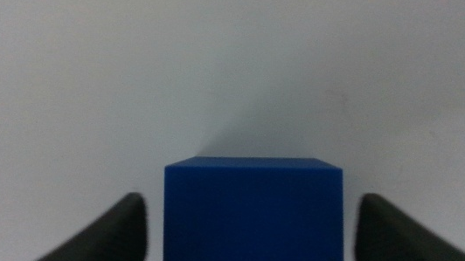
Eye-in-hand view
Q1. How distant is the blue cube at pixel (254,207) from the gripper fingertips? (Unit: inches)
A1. 0.5in

